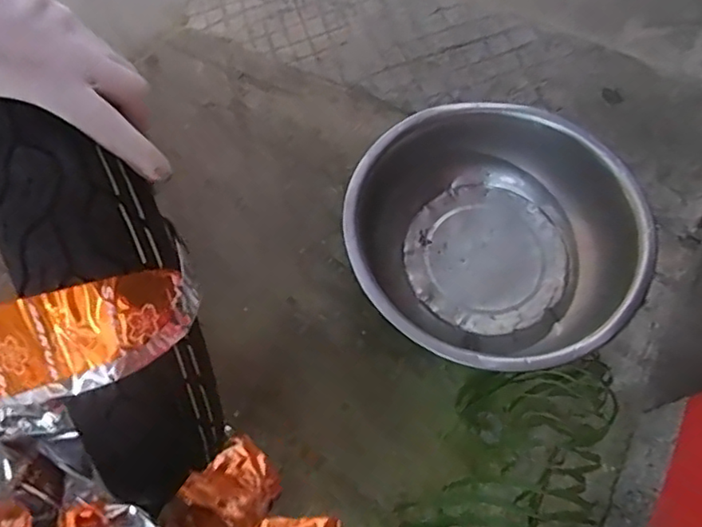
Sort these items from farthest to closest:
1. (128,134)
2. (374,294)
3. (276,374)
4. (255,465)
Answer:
(276,374) → (374,294) → (255,465) → (128,134)

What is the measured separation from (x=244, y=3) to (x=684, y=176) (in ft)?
2.795

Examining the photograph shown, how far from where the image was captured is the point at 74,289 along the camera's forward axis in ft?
1.131

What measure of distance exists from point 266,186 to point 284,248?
111 mm

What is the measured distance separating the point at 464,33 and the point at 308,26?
0.932 ft

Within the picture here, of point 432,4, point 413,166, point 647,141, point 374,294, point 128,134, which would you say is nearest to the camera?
point 128,134

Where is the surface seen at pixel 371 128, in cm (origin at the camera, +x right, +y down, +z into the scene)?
(3.2, -21.2, 94.4)

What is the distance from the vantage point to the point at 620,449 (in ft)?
2.387

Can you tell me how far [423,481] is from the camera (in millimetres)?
687

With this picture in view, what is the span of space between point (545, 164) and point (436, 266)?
21.2cm

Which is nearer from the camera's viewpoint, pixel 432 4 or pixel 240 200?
pixel 240 200

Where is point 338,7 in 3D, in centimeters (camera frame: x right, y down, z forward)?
(-2.3, -48.1, 112.5)

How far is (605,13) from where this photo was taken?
3.730 feet

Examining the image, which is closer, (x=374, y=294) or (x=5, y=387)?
(x=5, y=387)

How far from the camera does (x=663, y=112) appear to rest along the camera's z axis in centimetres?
98.8

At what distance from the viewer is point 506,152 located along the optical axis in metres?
0.846

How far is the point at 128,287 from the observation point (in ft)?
1.176

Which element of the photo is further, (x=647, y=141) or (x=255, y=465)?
(x=647, y=141)

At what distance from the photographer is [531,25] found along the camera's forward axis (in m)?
1.072

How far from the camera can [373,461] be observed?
0.706 metres

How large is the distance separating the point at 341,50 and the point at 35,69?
77.2cm

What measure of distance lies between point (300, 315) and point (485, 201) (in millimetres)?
308

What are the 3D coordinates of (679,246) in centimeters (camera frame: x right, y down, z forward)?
(46.7, -2.4, 85.2)
